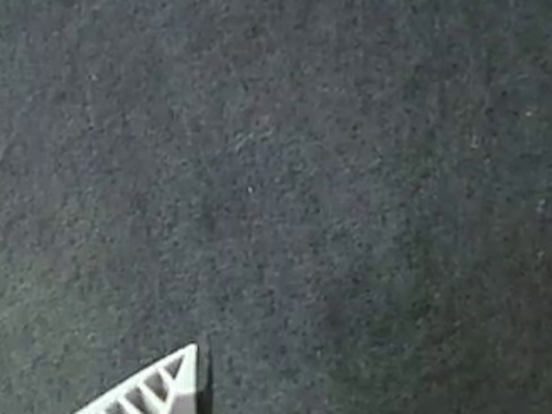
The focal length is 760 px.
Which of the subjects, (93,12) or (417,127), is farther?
(93,12)

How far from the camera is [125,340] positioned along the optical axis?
176 mm

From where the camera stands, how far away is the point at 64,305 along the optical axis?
18.5 cm

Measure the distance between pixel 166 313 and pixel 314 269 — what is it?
0.04 metres

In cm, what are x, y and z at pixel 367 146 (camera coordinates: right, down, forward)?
(2.0, -1.3, 16.6)

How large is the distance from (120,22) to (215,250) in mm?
68

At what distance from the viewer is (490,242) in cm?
15.2

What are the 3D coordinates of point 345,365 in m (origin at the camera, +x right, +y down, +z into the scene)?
(0.014, 0.033, 0.156)

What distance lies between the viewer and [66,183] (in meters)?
0.19

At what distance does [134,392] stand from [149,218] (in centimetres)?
6.9

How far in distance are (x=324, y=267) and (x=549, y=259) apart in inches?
1.76

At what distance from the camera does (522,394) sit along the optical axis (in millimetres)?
142

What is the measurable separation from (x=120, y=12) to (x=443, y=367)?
12.1cm

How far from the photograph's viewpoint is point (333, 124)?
17.0 centimetres

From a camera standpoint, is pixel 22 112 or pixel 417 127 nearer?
pixel 417 127

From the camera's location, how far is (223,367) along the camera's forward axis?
165mm

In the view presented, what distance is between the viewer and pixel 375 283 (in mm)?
158

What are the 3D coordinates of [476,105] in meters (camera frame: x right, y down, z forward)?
(0.041, -0.021, 0.160)

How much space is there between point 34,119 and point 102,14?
3.3cm

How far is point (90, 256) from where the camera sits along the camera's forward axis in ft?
0.61
